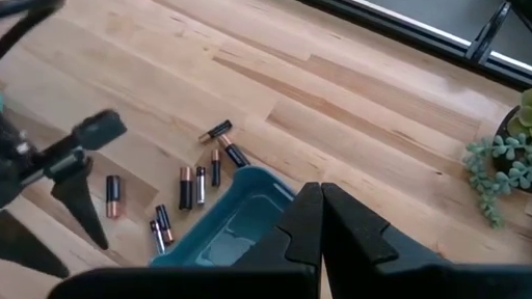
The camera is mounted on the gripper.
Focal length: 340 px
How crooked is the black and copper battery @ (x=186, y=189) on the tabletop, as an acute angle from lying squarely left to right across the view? 88 degrees
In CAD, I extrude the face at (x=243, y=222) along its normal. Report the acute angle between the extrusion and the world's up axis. 10 degrees
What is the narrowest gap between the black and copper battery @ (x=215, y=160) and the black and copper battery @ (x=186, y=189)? 2.1 cm
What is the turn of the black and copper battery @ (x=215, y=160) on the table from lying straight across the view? 87 degrees
